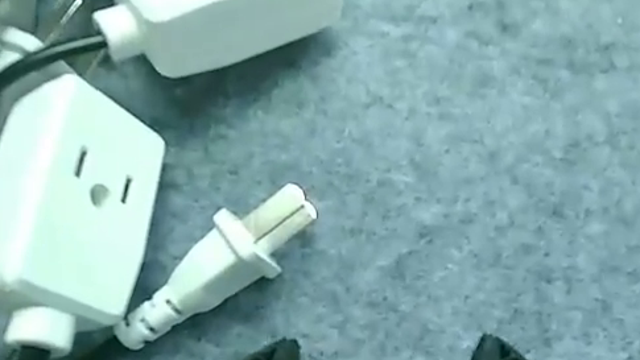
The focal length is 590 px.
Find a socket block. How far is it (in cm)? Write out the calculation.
Position in the image: (60, 202)
Opposite edges: (39, 304), (95, 90)
Size in pixels = sqrt((95 - 39)^2 + (304 - 90)^2) = 221 px
True size ≈ 4.6 cm
Depth = focal length * true size / size in pixels = 590 * 4.6 / 221 = 12.3 cm
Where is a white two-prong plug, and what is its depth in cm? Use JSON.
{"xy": [239, 248], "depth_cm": 12.7}
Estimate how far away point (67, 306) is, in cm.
11.3
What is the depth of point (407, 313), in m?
0.149
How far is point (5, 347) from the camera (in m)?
0.138
